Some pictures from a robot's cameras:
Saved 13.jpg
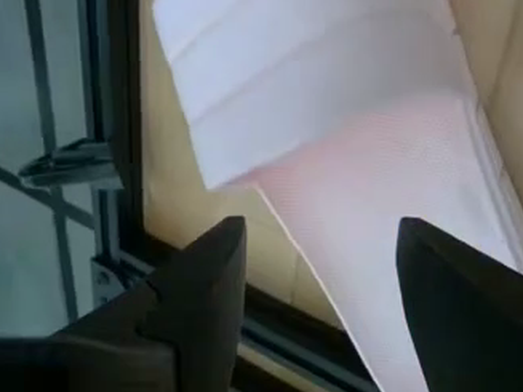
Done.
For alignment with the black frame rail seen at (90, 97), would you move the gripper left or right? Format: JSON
{"result": "left"}
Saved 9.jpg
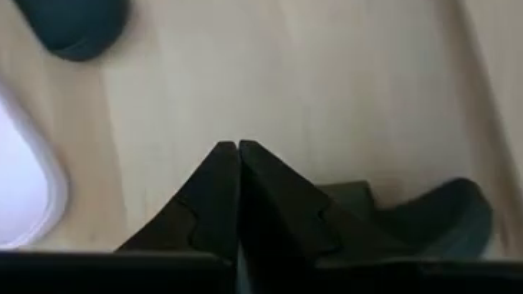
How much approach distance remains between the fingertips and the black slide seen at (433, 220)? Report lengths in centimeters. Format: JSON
{"result_cm": 10.2}
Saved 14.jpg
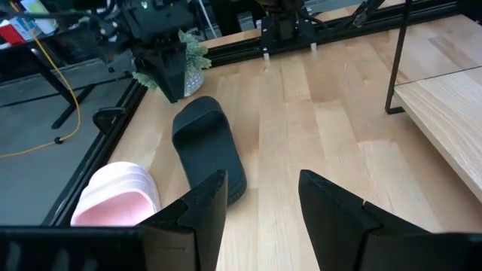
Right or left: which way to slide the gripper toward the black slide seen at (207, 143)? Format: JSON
{"result": "left"}
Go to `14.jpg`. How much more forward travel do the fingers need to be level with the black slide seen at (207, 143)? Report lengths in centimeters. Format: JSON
{"result_cm": 25.5}
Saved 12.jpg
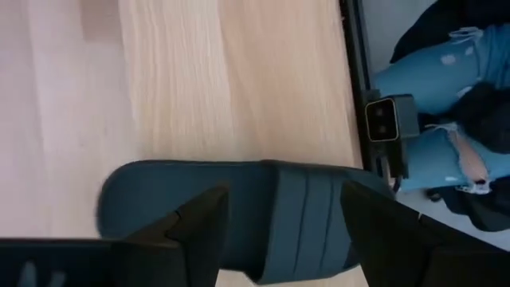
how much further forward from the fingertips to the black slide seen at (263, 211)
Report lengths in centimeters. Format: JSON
{"result_cm": 6.6}
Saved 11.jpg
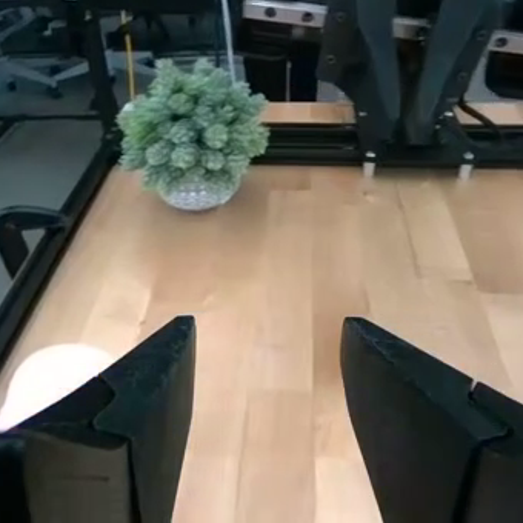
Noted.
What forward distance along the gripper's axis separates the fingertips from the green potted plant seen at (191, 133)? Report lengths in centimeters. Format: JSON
{"result_cm": 36.0}
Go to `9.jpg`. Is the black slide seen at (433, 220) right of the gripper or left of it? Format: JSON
{"result": "right"}
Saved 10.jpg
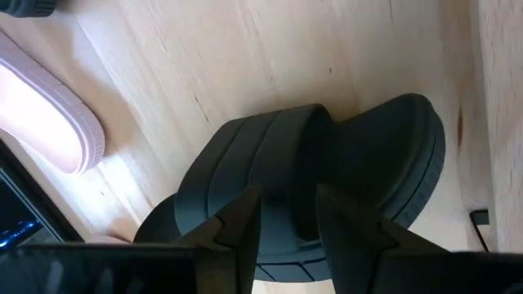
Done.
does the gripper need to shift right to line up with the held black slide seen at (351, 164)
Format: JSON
{"result": true}
